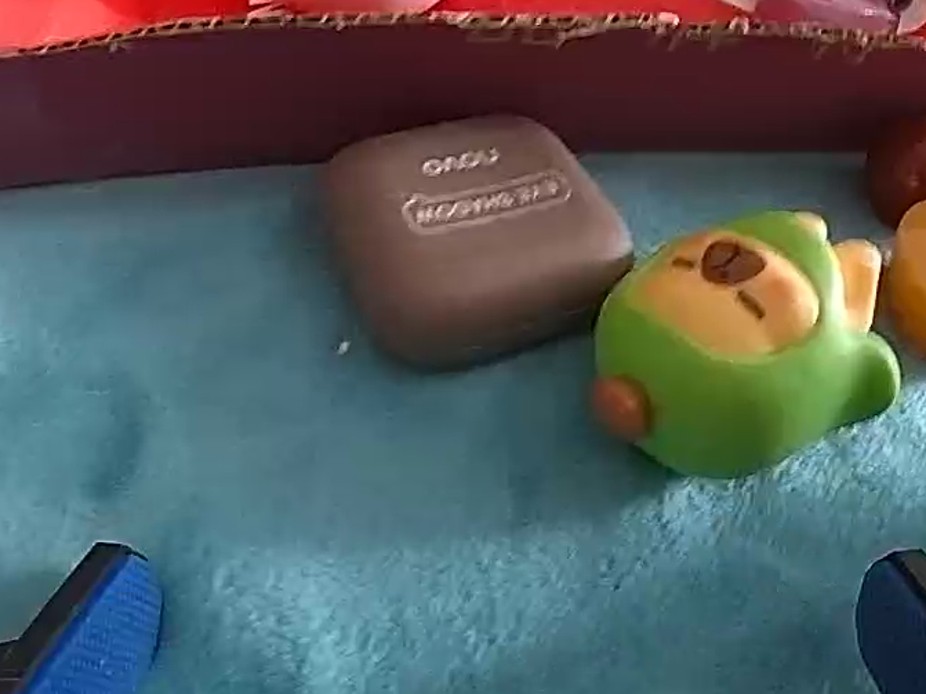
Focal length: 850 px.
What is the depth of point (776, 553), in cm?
12.5
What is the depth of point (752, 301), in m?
0.118
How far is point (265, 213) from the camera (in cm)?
16.3
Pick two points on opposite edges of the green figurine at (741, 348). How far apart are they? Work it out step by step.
Real size ≈ 3.6 cm
Edges: (702, 232), (780, 460)
Apparent size = √((780 - 702)² + (460 - 232)²) = 241 px
